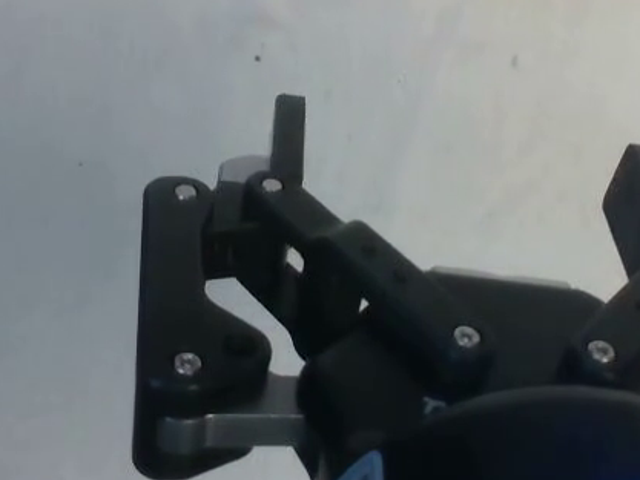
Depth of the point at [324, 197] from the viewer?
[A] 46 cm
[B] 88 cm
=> A
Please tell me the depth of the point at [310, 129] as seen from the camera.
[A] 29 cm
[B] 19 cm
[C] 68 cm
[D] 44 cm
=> D
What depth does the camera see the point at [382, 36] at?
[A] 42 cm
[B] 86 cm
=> A
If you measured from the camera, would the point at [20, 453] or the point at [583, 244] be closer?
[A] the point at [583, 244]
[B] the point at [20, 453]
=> A
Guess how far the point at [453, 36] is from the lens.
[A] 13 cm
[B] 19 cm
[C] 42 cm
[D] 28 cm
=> C
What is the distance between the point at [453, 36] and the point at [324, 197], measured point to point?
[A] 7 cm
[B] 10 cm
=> B
